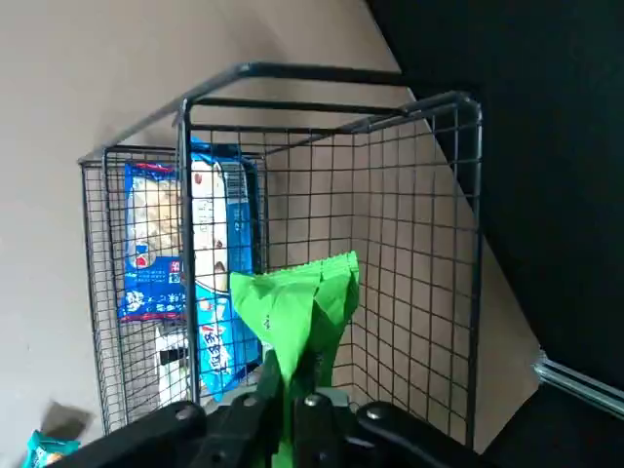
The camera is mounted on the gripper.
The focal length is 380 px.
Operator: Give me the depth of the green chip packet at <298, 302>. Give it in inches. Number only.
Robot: 5.7
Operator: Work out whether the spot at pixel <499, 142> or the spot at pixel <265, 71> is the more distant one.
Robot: spot at pixel <499, 142>
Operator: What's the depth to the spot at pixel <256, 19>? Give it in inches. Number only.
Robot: 20.6
